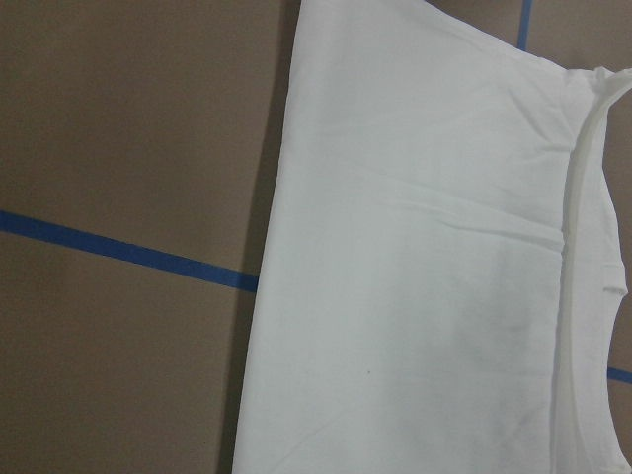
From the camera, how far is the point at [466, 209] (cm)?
approx. 34.8 centimetres

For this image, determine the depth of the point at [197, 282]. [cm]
approx. 26.5 centimetres

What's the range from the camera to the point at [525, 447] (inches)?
approx. 13.5 inches

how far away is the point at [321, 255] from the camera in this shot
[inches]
approx. 11.6 inches

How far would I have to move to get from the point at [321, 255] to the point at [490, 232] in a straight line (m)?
approx. 0.144 metres

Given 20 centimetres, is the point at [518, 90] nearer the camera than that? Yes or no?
no

